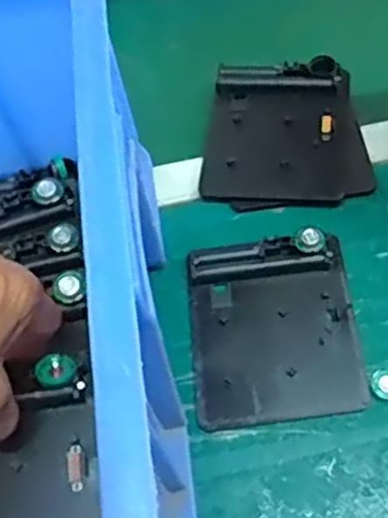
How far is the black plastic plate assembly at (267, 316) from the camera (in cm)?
46.8
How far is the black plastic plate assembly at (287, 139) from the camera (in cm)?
54.8
